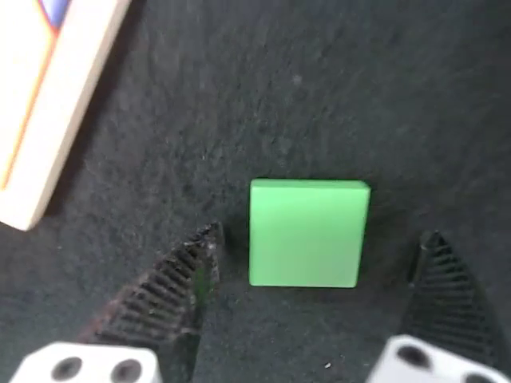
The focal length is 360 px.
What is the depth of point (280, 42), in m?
0.102
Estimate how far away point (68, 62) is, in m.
0.096
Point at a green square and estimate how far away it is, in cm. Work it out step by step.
Location: (307, 223)
Edge pixels: (250, 232), (363, 234)
Size in the image = √((363 − 250)² + (234 − 232)²) = 113 px
Physical size ≈ 3.4 cm
Distance = focal length × physical size ÷ size in the image = 360 × 3.4 ÷ 113 = 10.8 cm
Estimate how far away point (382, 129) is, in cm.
11.0
